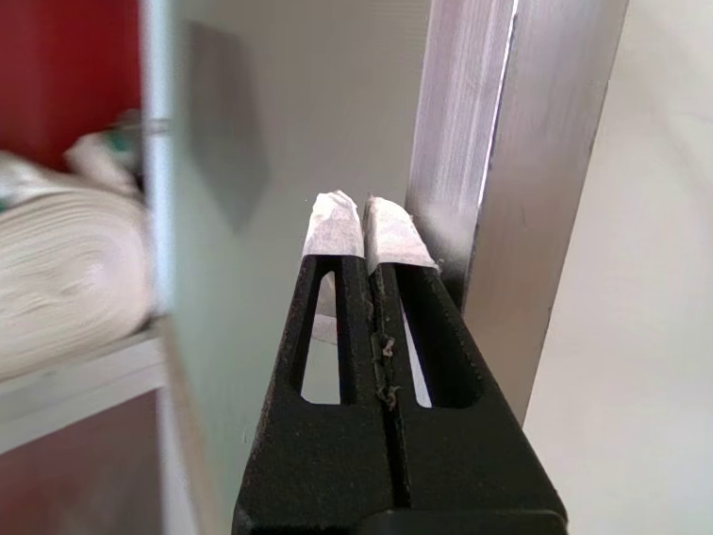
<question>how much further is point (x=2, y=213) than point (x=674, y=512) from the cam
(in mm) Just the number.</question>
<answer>125</answer>
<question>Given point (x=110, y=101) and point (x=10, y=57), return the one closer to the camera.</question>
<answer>point (x=10, y=57)</answer>
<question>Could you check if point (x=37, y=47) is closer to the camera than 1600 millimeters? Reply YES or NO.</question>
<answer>YES</answer>
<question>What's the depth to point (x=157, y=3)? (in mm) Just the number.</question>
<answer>596</answer>
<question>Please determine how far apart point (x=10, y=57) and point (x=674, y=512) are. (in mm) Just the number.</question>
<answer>785</answer>
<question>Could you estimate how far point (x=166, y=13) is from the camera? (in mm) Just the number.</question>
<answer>598</answer>
